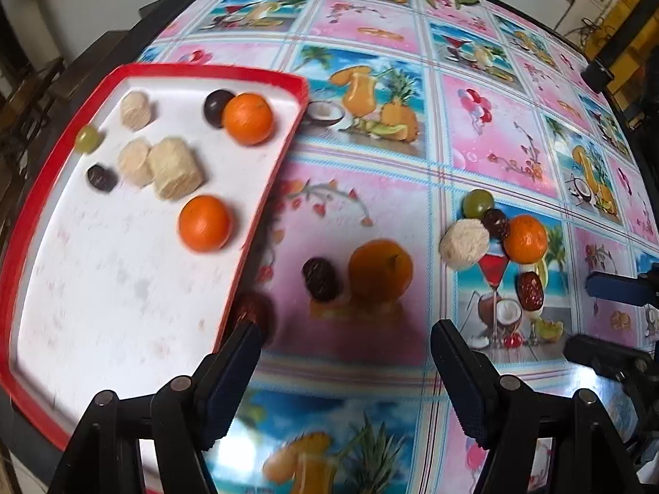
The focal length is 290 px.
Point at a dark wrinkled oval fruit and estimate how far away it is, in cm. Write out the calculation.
Pixel: (318, 273)
Edge pixels: (314, 257), (328, 301)
Size in pixels = sqrt((328 - 314)^2 + (301 - 257)^2) = 46 px
True size ≈ 2.6 cm
Distance from the camera = focal length * true size / size in pixels = 290 * 2.6 / 46 = 16.4 cm
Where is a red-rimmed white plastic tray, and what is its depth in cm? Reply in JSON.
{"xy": [102, 301], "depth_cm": 14.2}
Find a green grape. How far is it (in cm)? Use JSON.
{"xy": [479, 200], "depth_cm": 19.0}
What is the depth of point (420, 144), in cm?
22.1
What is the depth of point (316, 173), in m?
0.20
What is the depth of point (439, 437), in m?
0.15
